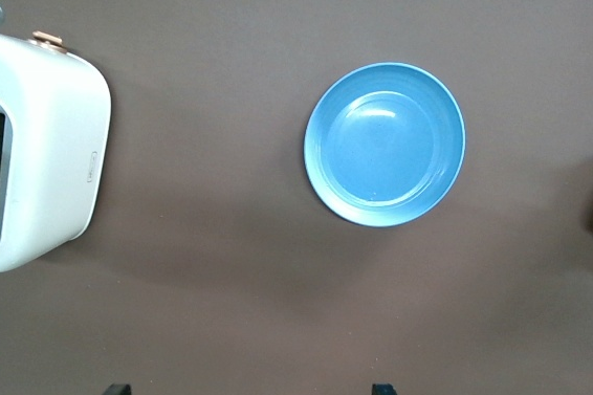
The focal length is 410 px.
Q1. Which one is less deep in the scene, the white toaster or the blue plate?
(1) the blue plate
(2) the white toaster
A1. (2) the white toaster

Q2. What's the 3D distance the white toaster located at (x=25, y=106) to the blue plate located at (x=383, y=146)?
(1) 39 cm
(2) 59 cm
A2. (1) 39 cm

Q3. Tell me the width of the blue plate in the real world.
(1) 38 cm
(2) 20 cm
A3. (2) 20 cm

